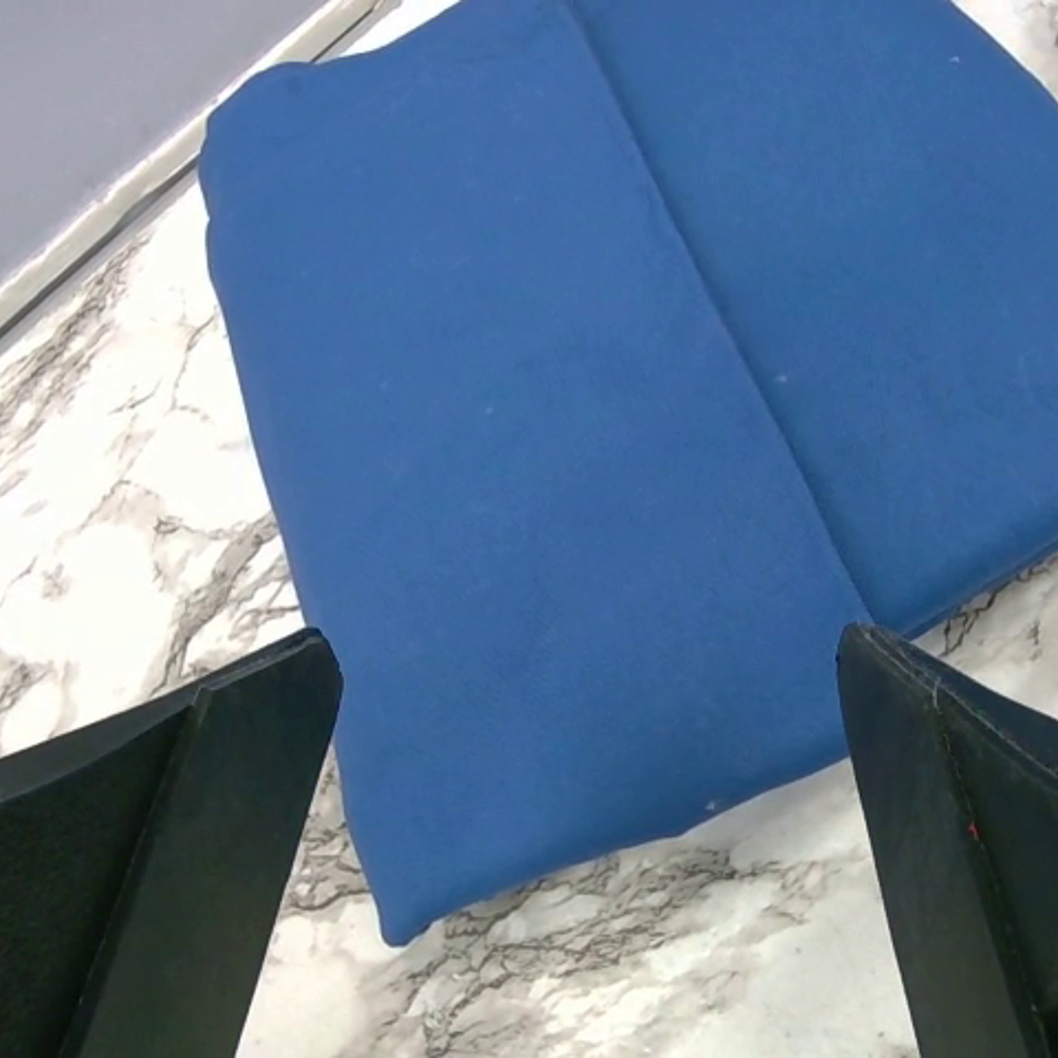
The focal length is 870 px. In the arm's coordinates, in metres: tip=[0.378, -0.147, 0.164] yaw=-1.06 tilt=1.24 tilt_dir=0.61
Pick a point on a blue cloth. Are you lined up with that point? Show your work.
Blue cloth: pixel (675, 331)
Going straight down, the gripper lands at: (678, 711)
Error right in the picture ≈ 0.004 m
Error up in the picture ≈ 0.108 m
Picture right, in the arm's axes = (cos(yaw), sin(yaw)) = (cos(-1.06), sin(-1.06)) = (0.489, -0.872)
Picture up, in the arm's axes = (-sin(yaw), cos(yaw)) = (0.872, 0.489)
Move = error right × picture right + error up × picture up = 0.004 × (0.489, -0.872) + 0.108 × (0.872, 0.489) = (0.096, 0.049) m
Goal = tip + move = (0.378, -0.147) + (0.096, 0.049) = (0.474, -0.098) m
Distance to move = √(0.096² + 0.049²) = 0.108 m
Lined up (within 0.02 m)? 0.108 ≥ 0.02, so no
